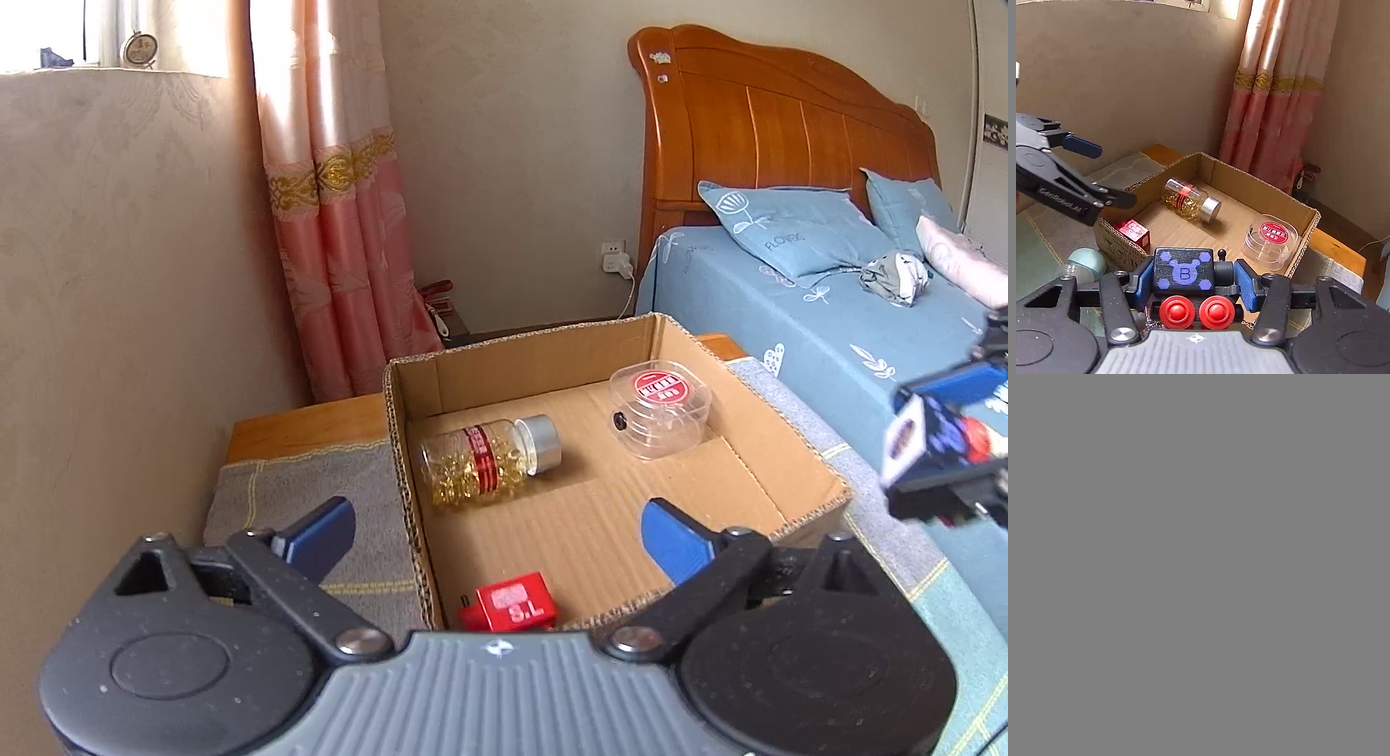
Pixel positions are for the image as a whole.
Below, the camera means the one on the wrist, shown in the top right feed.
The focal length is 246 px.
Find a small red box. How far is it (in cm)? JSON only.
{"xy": [1133, 232], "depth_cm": 33.5}
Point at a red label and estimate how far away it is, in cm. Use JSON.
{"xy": [1272, 239], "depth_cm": 34.2}
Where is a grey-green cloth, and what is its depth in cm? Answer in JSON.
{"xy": [1017, 254], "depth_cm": 31.2}
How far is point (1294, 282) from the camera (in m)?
0.35
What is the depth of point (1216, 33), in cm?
55.5
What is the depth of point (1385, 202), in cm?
108.2
